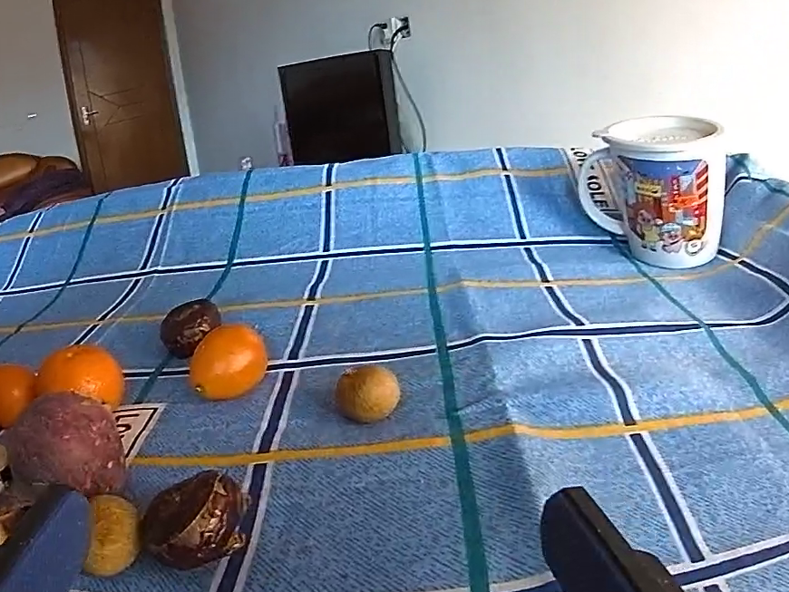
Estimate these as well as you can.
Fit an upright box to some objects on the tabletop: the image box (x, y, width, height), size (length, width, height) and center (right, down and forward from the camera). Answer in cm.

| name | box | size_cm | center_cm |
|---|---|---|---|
| dark brown wrinkled fruit | [140, 471, 108, 98] | [3.4, 2.4, 2.9] | [-6.1, 7.5, 15.6] |

